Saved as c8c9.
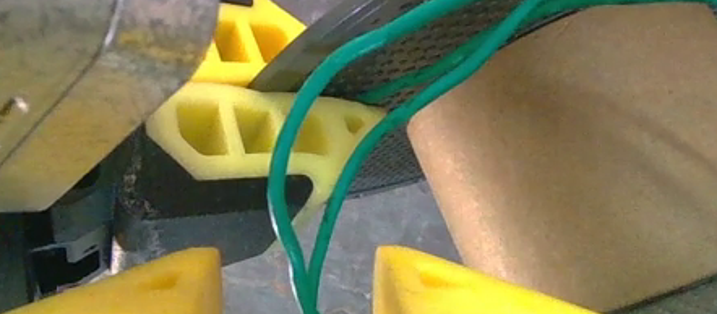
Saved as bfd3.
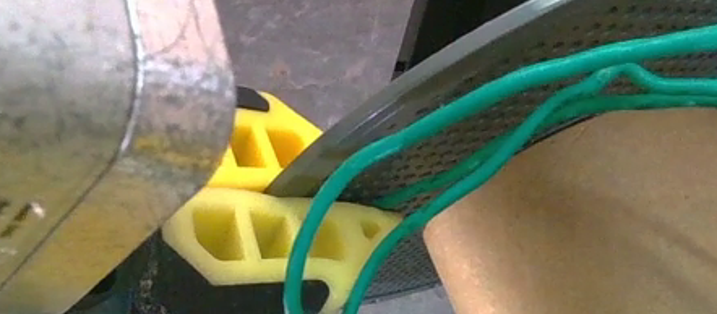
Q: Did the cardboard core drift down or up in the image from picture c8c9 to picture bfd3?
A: down
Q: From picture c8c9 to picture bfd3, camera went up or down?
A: up
